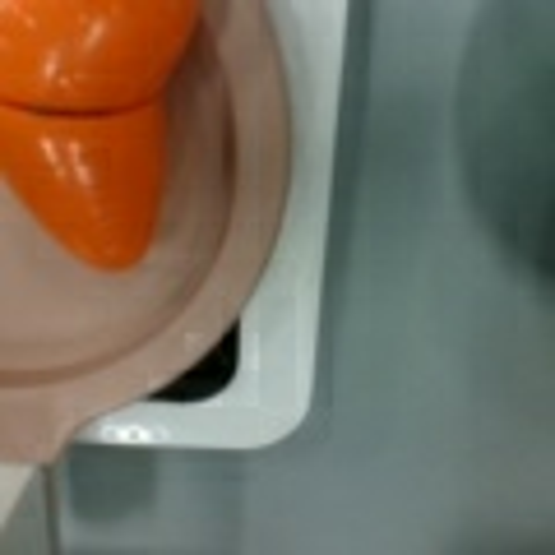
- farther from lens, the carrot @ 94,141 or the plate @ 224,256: The plate
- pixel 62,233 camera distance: 13.0 cm
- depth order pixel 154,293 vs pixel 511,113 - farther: Pixel 511,113
